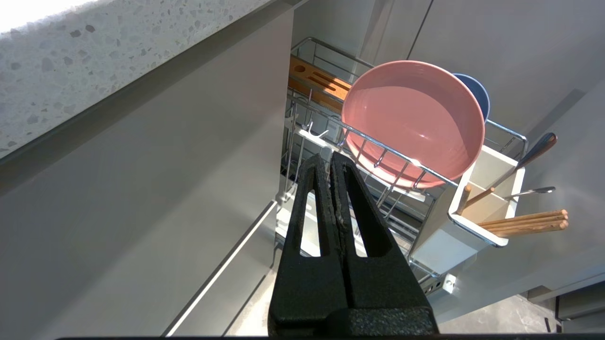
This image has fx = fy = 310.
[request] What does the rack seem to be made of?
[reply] Metal wire.
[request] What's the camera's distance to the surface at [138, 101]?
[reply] ~184 mm
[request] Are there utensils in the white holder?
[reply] Yes, there are.
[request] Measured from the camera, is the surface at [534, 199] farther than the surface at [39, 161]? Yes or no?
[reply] yes
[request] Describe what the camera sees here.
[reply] A black gripper points toward a metal wire rack beside grey cabinet panels. The rack holds a round pink dish, something blue behind it and a brown wooden item with holes, and a white holder with utensils hangs on its side. A pale speckled countertop shows at the upper left.
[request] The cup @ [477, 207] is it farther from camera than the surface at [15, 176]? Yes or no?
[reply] yes
